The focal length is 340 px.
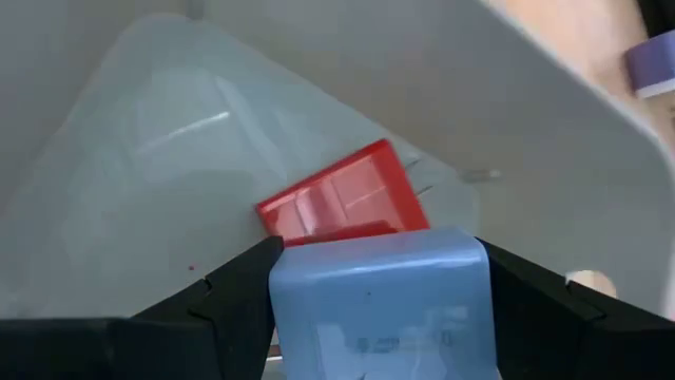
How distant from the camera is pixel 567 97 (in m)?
0.102

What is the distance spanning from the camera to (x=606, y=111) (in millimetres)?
99

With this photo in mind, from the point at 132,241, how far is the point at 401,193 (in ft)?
0.329

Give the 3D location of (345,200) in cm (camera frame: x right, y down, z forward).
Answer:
(0.2, 0.3, 11.0)

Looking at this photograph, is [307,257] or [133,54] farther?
[133,54]

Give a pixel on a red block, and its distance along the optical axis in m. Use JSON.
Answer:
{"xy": [343, 201], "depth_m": 0.110}

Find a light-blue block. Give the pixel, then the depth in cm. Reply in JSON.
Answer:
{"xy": [381, 306], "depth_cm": 8.2}

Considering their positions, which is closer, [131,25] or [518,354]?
[518,354]

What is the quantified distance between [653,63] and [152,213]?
29.6 cm

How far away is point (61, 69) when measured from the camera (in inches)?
4.76

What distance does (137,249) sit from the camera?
4.97 inches

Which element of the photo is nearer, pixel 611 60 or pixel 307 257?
pixel 307 257

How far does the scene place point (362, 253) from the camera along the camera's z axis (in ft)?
0.288

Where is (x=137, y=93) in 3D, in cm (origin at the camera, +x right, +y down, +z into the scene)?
(-7.7, -3.8, 12.9)

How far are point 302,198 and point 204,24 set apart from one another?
89 millimetres

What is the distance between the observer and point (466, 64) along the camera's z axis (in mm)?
109

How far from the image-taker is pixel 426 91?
0.128m

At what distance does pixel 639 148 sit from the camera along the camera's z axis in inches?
3.93

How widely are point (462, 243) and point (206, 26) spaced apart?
13.0cm
